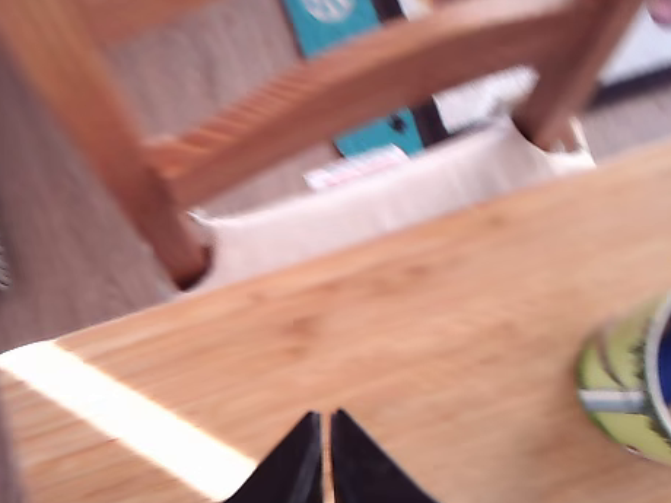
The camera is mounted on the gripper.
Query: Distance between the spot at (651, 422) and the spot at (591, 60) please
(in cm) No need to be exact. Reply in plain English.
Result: Going straight from the spot at (651, 422) to the spot at (591, 60) covers 25 centimetres.
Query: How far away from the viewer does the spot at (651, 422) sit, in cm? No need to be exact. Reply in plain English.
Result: The distance from the camera to the spot at (651, 422) is 27 centimetres.
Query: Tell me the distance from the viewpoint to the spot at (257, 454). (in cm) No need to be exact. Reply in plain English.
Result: Seen from the camera, the spot at (257, 454) lies at a depth of 32 centimetres.
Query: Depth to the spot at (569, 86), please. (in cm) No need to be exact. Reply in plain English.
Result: The spot at (569, 86) has a depth from the camera of 45 centimetres.
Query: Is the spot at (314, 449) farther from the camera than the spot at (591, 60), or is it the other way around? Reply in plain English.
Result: Checking the spot at (314, 449) against the spot at (591, 60), the farther from the camera turns out to be the spot at (591, 60).
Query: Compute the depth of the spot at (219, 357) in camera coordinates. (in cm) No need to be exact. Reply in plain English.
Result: The camera sees the spot at (219, 357) at a depth of 33 centimetres.
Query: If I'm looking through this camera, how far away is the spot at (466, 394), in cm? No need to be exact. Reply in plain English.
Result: The scene depth at the spot at (466, 394) is 34 centimetres.
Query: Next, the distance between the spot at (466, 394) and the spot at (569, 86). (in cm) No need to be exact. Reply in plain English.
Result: The distance of the spot at (466, 394) from the spot at (569, 86) is about 23 centimetres.
